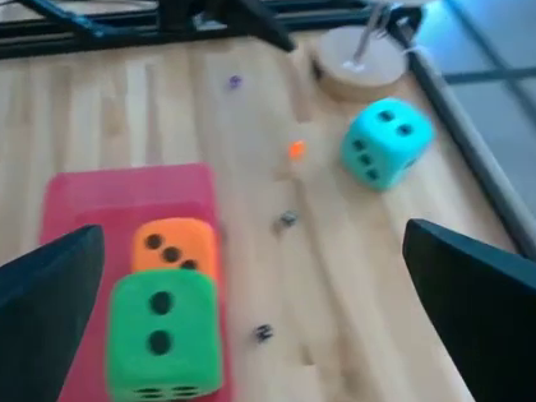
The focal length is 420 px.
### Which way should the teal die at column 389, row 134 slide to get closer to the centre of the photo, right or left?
Left.

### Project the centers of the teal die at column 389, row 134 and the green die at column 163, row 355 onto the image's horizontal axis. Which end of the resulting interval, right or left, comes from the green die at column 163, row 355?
Left.

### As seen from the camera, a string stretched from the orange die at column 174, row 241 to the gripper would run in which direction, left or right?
Right.

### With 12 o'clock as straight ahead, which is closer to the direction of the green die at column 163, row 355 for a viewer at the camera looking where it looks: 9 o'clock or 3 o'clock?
9 o'clock.

